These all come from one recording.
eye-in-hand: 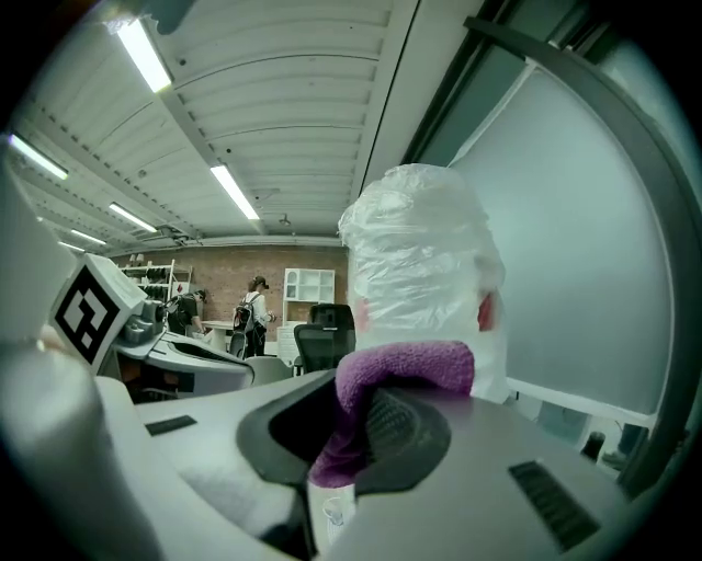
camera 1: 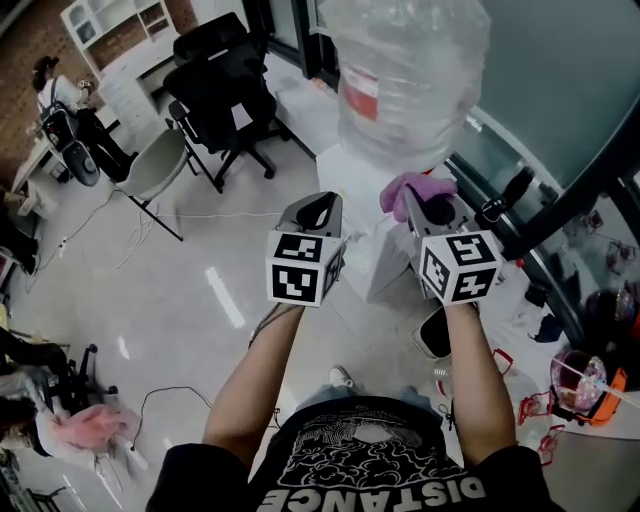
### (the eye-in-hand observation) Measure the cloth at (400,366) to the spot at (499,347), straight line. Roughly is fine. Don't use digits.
twenty-four centimetres

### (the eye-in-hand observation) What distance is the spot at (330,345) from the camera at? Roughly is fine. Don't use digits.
one hundred twelve centimetres

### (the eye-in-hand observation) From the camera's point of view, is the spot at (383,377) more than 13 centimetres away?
no

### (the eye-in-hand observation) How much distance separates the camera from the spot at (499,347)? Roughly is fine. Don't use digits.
nineteen centimetres

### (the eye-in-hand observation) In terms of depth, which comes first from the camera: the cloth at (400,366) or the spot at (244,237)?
the cloth at (400,366)

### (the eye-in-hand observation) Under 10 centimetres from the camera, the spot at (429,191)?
no

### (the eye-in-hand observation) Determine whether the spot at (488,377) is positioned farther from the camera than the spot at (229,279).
no

